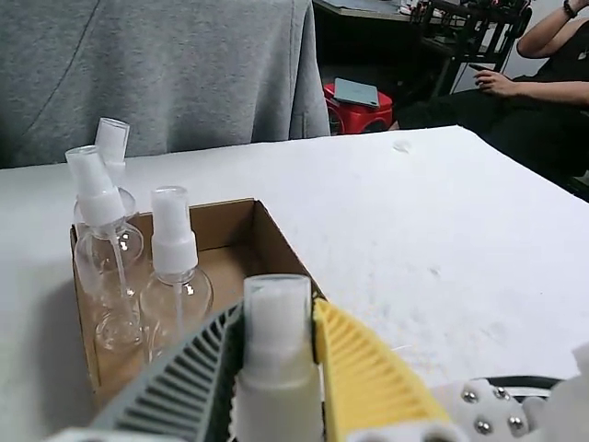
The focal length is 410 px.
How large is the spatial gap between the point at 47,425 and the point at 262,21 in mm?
514

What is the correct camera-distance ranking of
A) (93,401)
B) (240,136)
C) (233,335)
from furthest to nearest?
(240,136)
(93,401)
(233,335)

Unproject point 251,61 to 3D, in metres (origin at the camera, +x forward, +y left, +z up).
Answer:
(0.587, 0.063, 0.226)

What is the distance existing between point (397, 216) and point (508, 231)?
6.11 inches

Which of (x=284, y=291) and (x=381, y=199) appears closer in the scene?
(x=284, y=291)

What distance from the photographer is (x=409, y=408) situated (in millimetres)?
86

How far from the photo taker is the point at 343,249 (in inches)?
19.53

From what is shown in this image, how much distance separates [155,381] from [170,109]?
0.528 meters

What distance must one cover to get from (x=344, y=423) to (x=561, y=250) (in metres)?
0.583

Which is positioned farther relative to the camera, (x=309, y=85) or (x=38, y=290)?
(x=309, y=85)

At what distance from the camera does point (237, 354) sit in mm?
117

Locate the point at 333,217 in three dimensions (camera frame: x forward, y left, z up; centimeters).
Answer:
(54.2, -4.8, 0.5)

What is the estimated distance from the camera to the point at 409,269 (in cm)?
48.1

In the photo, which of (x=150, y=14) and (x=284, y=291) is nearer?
(x=284, y=291)

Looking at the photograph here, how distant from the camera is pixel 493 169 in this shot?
71.9cm

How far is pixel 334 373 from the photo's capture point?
0.098m

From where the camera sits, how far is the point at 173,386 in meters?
0.091

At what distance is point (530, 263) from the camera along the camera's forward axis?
522 millimetres

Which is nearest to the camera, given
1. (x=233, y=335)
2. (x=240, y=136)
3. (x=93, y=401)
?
(x=233, y=335)

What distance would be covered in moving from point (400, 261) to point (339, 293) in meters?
0.096

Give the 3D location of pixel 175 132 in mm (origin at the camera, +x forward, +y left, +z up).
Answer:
(602, 175, 129)

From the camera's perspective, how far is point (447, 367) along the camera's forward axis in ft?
1.264

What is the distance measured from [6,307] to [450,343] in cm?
41.8
